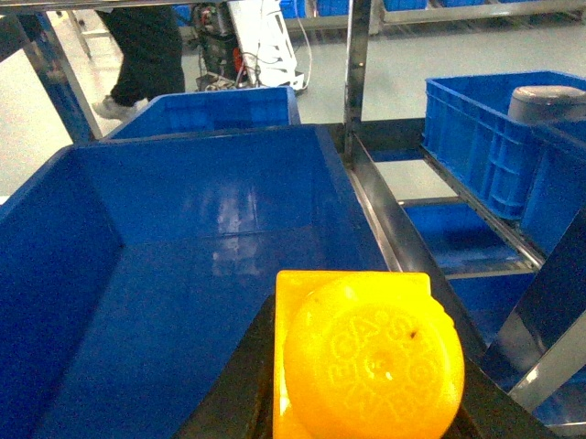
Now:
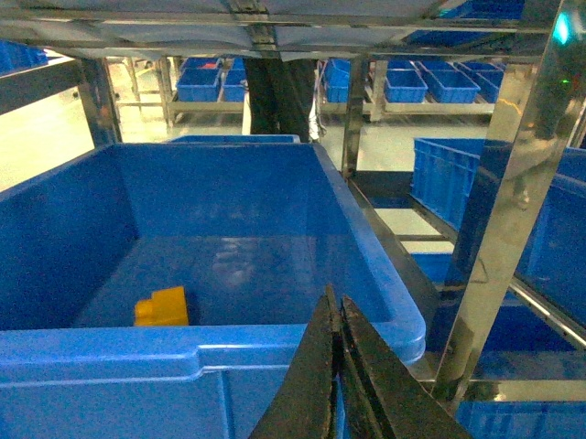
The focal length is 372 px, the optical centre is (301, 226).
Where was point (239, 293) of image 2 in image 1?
[244, 319]
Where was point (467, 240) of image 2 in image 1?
[531, 317]
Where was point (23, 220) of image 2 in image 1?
out of view
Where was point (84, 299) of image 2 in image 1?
[72, 346]
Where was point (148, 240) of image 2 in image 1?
[136, 248]
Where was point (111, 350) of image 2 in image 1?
out of view
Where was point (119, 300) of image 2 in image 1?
[112, 340]
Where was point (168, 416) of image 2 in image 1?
out of view
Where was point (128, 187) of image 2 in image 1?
[102, 193]
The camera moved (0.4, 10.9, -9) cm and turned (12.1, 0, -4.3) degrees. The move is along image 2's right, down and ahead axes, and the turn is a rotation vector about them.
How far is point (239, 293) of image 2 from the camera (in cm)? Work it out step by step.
Match in image 1: (244, 319)
Lens distortion: small
With the camera's turn undone = (244, 319) rotated by (-12.1, 0, 4.3) degrees = (229, 403)
Disparity in y = 403 - 293 = 110 px
Pixels from centre = 403 - 226 = 177 px
Depth = (focal length × move down - pixels from centre × move ahead) / disparity = (372 × 10.9 - 177 × (-9)) / 110 = (4054.8 - (-1593)) / 110 = 5647.8 / 110 = 51.3 cm
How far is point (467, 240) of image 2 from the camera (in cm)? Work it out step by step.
Match in image 1: (531, 317)
Lens distortion: small
With the camera's turn undone = (531, 317) rotated by (-12.1, 0, 4.3) degrees = (539, 425)
Disparity in y = 425 - 240 = 185 px
Pixels from centre = 425 - 226 = 199 px
Depth = (focal length × move down - pixels from centre × move ahead) / disparity = (372 × 10.9 - 199 × (-9)) / 185 = (4054.8 - (-1791)) / 185 = 5845.8 / 185 = 31.6 cm
